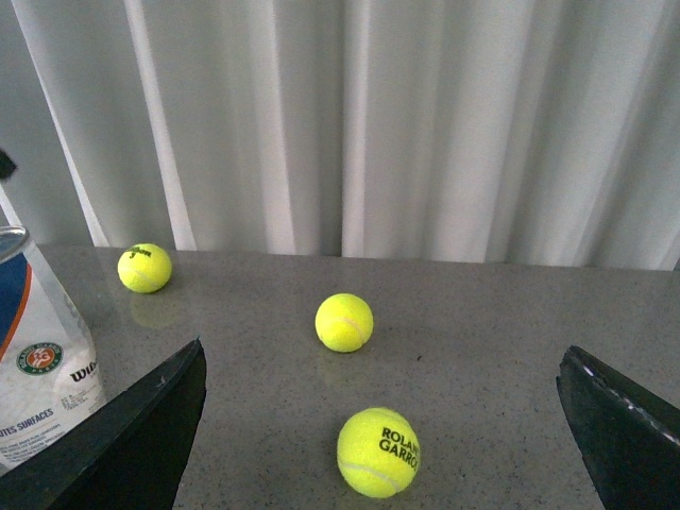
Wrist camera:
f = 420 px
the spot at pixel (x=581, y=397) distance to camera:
0.091 metres
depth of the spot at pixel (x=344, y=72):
0.555 metres
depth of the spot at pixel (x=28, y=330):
0.255 metres
